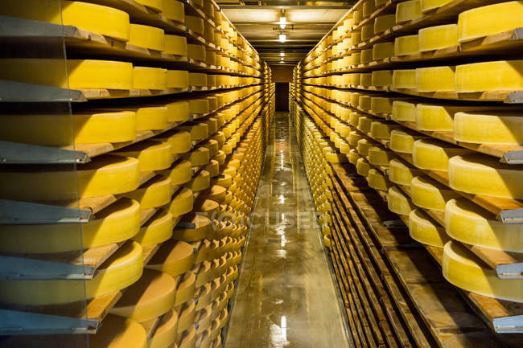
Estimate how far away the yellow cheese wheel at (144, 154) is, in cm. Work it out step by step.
Endpoints: (117, 155), (167, 142)
Real size: about 31.5 cm
Apparent size = sqrt((167 - 117)^2 + (155 - 142)^2) = 52 px
Focal length: about 440 px
Distance = focal length * real size / apparent size = 440 * 31.5 / 52 = 266.5 cm
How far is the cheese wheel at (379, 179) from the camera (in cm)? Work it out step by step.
Endpoints: (367, 174), (389, 186)
Real size: about 22.7 cm
Apparent size = sqrt((389 - 367)^2 + (186 - 174)^2) = 25 px
Distance = focal length * real size / apparent size = 440 * 22.7 / 25 = 399.5 cm
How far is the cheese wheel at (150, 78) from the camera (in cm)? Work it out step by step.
Endpoints: (132, 78), (166, 78)
Real size: about 20.0 cm
Apparent size = 166 - 132 = 34 px
Distance = focal length * real size / apparent size = 440 * 20.0 / 34 = 258.8 cm
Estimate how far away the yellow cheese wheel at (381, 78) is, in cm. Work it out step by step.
Endpoints: (371, 78), (391, 78)
Real size: about 17.6 cm
Apparent size = 391 - 371 = 20 px
Distance = focal length * real size / apparent size = 440 * 17.6 / 20 = 387.2 cm
